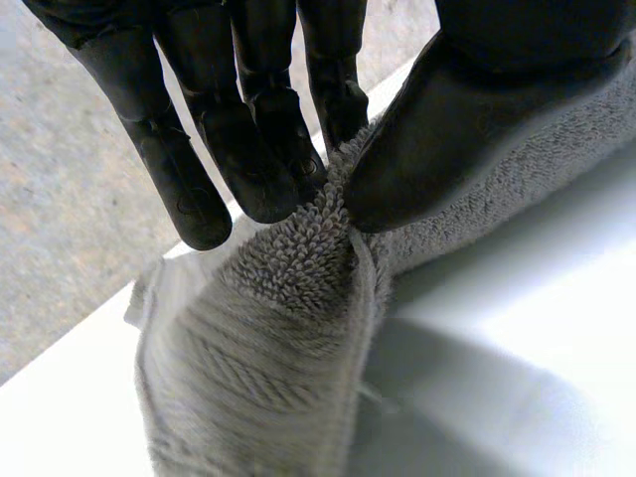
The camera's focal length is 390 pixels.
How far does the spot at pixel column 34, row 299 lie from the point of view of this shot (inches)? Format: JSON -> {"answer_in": 19.6}
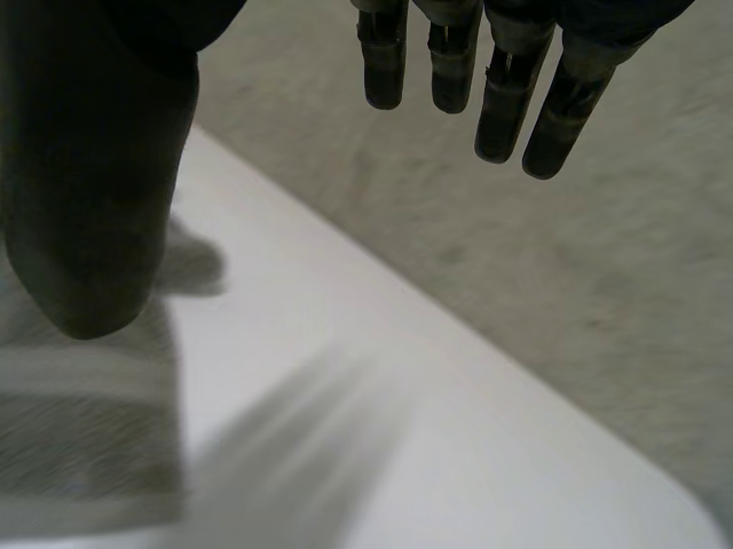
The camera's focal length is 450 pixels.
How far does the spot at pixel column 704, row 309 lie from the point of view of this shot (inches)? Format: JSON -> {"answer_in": 21.0}
